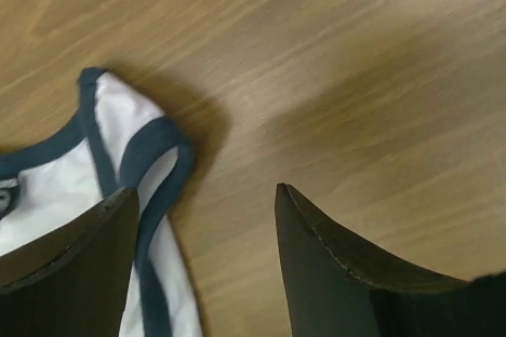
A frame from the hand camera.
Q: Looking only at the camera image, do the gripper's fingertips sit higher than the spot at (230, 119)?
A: No
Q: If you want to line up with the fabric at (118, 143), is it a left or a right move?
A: Left
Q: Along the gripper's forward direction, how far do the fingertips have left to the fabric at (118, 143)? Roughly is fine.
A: 6 cm
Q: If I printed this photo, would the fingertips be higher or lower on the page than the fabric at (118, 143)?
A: Lower
